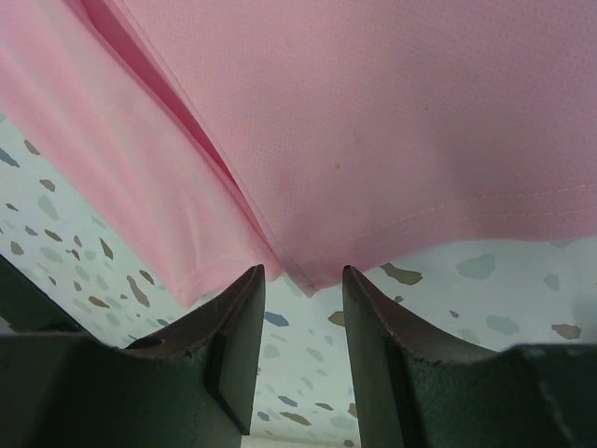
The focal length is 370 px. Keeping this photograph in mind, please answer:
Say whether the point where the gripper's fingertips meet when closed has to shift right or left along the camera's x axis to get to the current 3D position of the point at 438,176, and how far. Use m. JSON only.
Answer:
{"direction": "right", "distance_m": 0.047}

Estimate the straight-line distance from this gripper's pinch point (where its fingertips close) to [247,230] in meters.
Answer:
0.034

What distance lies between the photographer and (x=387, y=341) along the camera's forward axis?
2.91 inches

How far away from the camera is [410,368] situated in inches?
2.07

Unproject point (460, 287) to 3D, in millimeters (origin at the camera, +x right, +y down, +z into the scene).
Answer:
(65, 24, 155)

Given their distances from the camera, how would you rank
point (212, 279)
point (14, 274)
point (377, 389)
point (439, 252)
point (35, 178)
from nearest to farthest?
1. point (377, 389)
2. point (439, 252)
3. point (212, 279)
4. point (35, 178)
5. point (14, 274)

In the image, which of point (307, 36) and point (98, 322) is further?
point (98, 322)

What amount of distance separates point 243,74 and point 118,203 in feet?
0.361

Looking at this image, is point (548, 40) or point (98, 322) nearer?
point (548, 40)

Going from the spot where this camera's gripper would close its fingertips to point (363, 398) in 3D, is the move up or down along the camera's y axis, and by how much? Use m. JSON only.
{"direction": "down", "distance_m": 0.026}

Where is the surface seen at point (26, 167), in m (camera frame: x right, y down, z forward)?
(-0.163, -0.036, 0.212)

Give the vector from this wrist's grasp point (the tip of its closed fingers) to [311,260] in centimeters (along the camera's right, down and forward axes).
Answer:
(0.4, -0.4, 1.4)

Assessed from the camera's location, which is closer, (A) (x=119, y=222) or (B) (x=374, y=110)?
(B) (x=374, y=110)

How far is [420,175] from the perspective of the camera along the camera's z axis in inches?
5.03

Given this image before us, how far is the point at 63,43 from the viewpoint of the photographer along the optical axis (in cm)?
14.3

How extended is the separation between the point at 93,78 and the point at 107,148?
33 millimetres

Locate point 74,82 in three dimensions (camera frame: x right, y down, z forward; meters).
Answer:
(-0.098, -0.062, 0.154)

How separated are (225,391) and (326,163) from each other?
8.8 cm

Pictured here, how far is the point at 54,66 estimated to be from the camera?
15.4 centimetres

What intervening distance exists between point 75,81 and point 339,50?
115 mm

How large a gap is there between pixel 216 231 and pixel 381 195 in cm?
7.9

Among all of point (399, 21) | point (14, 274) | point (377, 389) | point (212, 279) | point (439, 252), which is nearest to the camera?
point (377, 389)

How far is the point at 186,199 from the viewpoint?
0.166 meters

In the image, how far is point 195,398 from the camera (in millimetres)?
59

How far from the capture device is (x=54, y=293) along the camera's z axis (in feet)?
1.023

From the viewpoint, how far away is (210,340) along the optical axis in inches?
2.90

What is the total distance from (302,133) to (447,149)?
50mm
